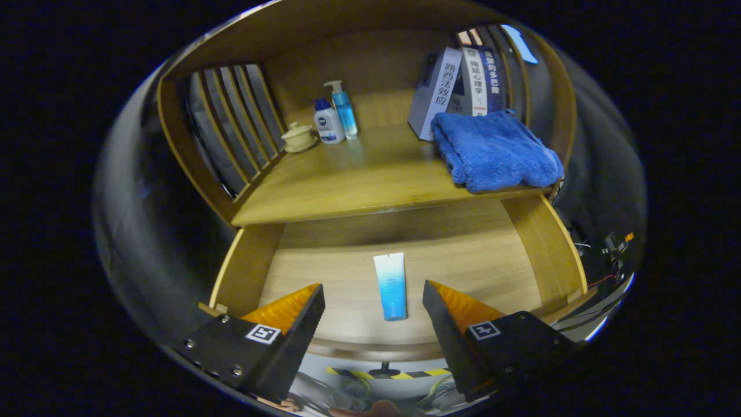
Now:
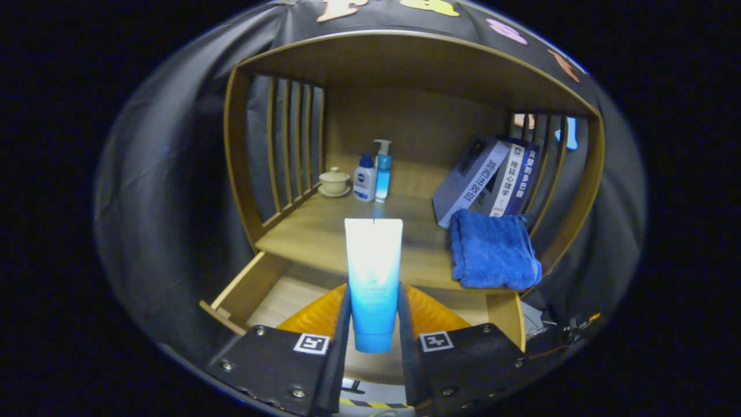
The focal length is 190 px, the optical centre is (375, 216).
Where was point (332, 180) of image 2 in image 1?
[294, 134]
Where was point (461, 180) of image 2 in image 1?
[426, 91]
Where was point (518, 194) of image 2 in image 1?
[494, 91]
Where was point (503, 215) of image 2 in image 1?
[487, 113]
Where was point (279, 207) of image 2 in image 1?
[247, 179]
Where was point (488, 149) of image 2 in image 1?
[440, 56]
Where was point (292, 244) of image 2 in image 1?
[267, 206]
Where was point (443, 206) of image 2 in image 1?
[418, 120]
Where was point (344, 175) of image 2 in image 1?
[306, 127]
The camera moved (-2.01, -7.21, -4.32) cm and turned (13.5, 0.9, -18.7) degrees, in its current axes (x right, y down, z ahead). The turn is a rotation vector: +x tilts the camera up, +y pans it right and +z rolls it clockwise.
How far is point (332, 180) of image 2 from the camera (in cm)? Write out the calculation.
Same point in image 1: (294, 134)
Lens distortion: too large to triangulate
Depth ~ 46.4 cm
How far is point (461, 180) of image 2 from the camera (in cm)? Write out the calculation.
Same point in image 1: (426, 91)
Lens distortion: too large to triangulate
Depth ~ 39.3 cm
